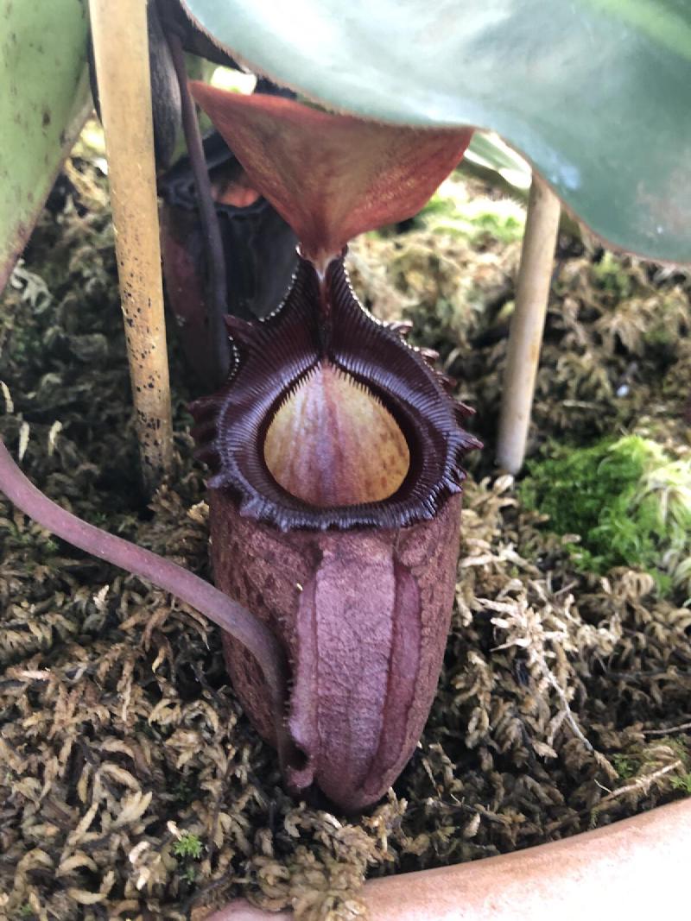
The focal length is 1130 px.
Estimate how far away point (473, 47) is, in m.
0.20
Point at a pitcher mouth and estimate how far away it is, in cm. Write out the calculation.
Location: (368, 367)
Opposite edges: (235, 358), (461, 480)
Size in pixels = sqrt((461 - 235)**2 + (480 - 358)**2) = 257 px
Actual size ~ 6.1 cm
Distance = focal length * actual size / size in pixels = 1130 * 6.1 / 257 = 26.8 cm
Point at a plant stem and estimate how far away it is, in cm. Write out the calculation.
Location: (207, 223)
Opposite edges: (166, 24), (224, 381)
Size in pixels = sqrt((224 - 166)**2 + (381 - 24)**2) = 362 px
Actual size ~ 9.6 cm
Distance = focal length * actual size / size in pixels = 1130 * 9.6 / 362 = 30.0 cm
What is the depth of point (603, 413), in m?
0.38
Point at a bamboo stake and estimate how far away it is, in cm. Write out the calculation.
Location: (527, 325)
Opposite edges: (510, 471), (538, 176)
Size in pixels = sqrt((538 - 510)**2 + (471 - 176)**2) = 296 px
Actual size ~ 8.7 cm
Distance = focal length * actual size / size in pixels = 1130 * 8.7 / 296 = 33.2 cm
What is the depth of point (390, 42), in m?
0.20
